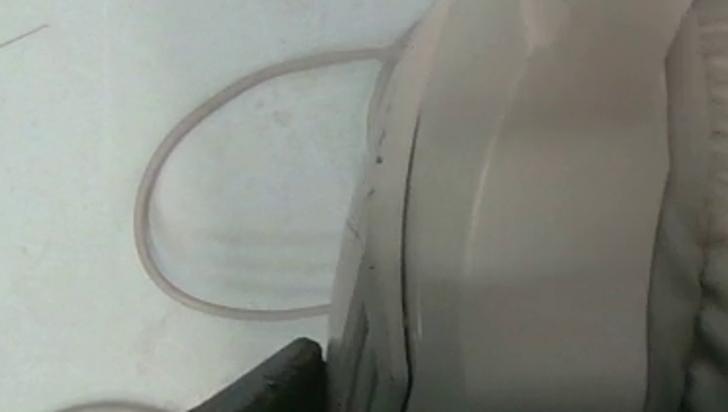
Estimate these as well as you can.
### What distance is pixel (x=6, y=26) from the camera at (meters)?
~0.308 meters

### Pixel (x=216, y=407) — depth (meters)?
~0.113 meters

### How distant is pixel (x=603, y=336) from pixel (x=271, y=305) (meters)?
~0.271 meters

### Which is closer to the camera if you compare pixel (x=271, y=305) and pixel (x=499, y=328)?
Pixel (x=499, y=328)

### From the viewpoint of this shot, is pixel (x=603, y=336) under 0.17 meters away? Reply YES or NO.
YES

### How much farther from the camera is pixel (x=293, y=326) than pixel (x=636, y=363) (meters)?
~0.266 meters

### Next, the distance between pixel (x=293, y=326) and pixel (x=6, y=26). (in meters)
~0.149 meters

